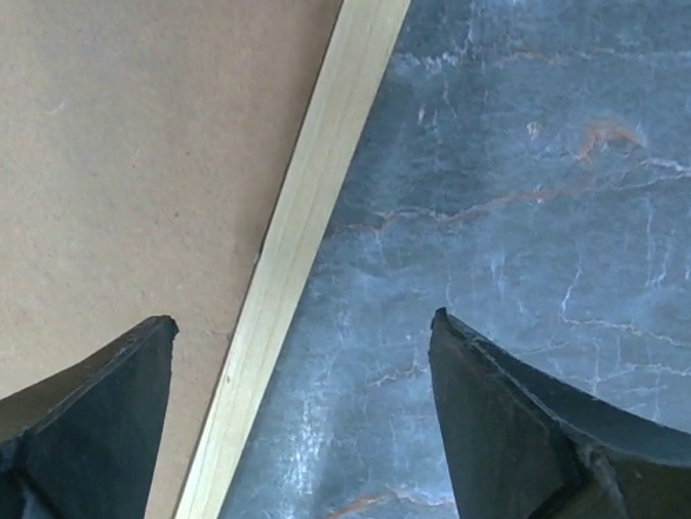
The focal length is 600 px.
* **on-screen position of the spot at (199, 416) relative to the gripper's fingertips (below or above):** below
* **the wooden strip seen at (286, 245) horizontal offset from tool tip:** left: 0.005 m
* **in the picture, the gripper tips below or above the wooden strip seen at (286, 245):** below
